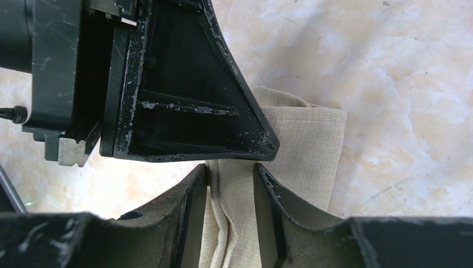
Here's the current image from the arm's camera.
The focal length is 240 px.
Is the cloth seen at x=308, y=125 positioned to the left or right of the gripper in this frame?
Right

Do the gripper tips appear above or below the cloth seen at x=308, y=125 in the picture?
Below

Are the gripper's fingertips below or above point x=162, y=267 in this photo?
Above

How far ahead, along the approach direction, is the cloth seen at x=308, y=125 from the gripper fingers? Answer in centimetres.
1.5 centimetres

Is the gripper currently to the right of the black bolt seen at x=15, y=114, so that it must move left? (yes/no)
Yes

